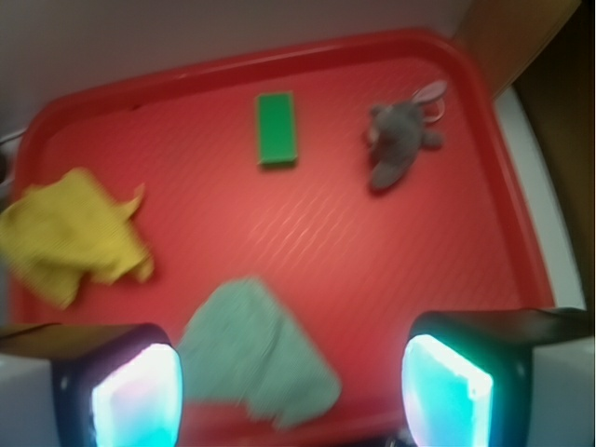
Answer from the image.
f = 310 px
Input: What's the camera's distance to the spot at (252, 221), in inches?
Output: 9.8 in.
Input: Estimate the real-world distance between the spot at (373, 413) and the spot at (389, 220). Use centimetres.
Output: 14.2 cm.
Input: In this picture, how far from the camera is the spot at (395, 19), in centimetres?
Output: 25.4 cm.
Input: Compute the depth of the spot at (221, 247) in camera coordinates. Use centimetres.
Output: 24.5 cm.
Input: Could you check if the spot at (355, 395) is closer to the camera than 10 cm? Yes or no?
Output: No.
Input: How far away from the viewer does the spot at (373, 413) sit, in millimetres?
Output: 211 mm.
